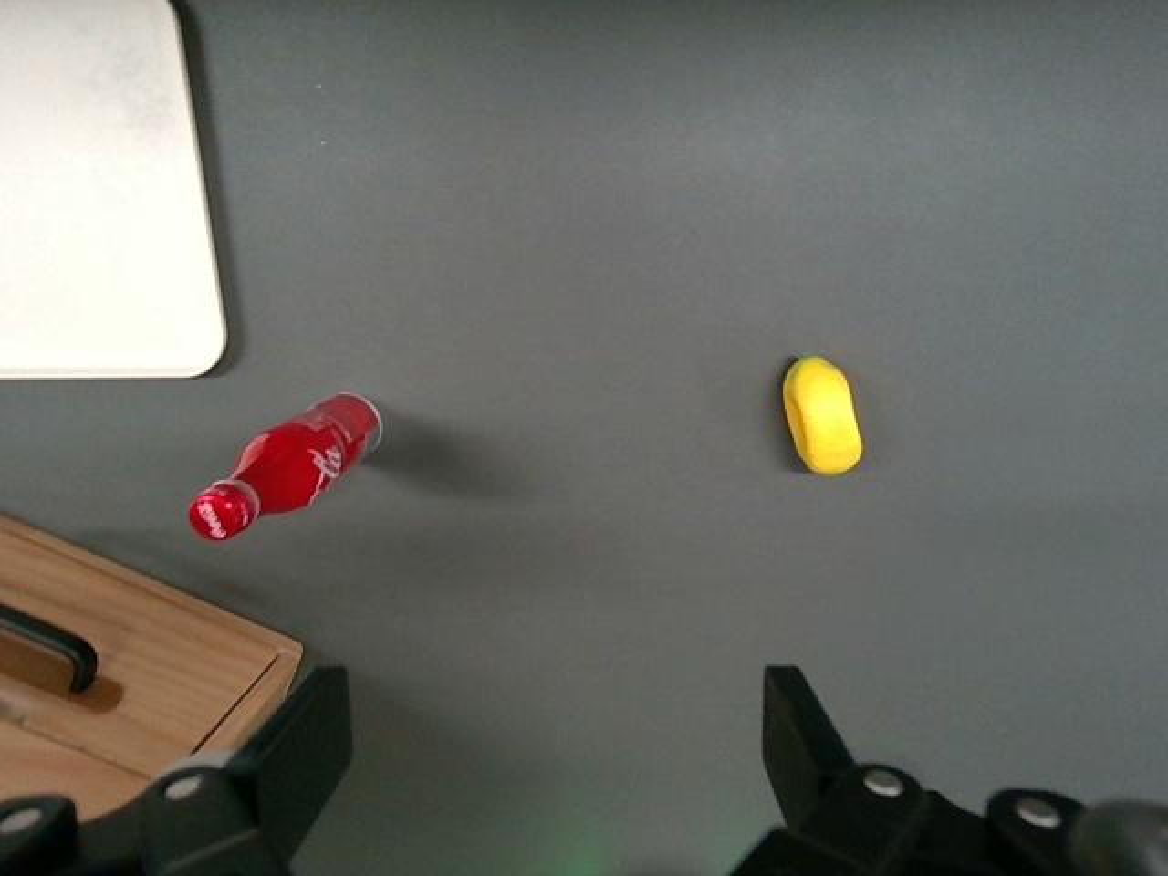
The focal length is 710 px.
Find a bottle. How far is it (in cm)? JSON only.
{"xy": [294, 460], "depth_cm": 41.2}
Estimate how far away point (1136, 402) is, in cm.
50.9
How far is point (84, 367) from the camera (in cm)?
52.4
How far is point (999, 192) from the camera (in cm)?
47.2
